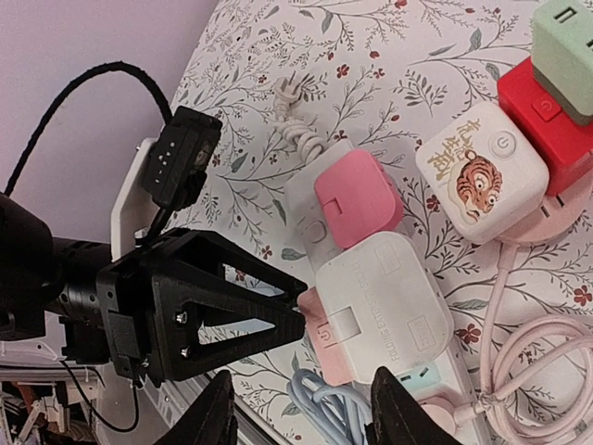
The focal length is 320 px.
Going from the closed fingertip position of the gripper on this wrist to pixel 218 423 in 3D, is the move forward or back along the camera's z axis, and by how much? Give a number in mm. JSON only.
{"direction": "back", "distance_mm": 21}

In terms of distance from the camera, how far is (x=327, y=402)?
0.620ft

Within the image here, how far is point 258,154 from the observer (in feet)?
1.204

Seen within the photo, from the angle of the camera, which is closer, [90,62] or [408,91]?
[408,91]

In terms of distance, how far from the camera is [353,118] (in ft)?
0.957

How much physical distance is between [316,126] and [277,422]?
1.022ft

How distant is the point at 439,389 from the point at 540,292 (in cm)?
9.6

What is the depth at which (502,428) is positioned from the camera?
0.140 meters

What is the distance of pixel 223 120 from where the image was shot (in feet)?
1.405

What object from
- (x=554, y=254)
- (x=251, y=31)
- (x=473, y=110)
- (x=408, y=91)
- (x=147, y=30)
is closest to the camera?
(x=473, y=110)

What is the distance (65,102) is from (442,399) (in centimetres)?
68.0

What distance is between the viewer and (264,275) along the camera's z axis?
19.5 centimetres

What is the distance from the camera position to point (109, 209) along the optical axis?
58.2cm

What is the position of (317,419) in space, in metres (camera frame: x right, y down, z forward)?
(0.013, 0.135, 0.187)

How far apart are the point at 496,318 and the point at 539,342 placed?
38 millimetres

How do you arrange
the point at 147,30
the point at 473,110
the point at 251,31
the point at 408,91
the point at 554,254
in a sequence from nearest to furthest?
the point at 473,110, the point at 554,254, the point at 408,91, the point at 251,31, the point at 147,30

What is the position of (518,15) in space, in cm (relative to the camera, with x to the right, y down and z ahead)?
(19.9, -18.6, 19.4)

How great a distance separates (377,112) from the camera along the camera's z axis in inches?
10.85

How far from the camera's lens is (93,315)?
158 mm

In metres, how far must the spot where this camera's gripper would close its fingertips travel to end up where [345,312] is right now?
0.058

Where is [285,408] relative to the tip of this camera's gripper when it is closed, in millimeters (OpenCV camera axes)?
(-14, 136, 188)

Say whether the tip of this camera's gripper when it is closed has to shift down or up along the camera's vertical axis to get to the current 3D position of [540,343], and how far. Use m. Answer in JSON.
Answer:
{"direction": "down", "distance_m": 0.031}

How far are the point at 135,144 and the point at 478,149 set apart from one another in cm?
62.9

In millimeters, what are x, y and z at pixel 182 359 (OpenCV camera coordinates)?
(-62, 74, 151)

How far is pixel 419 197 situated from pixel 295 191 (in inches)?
4.34

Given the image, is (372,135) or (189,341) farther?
(372,135)
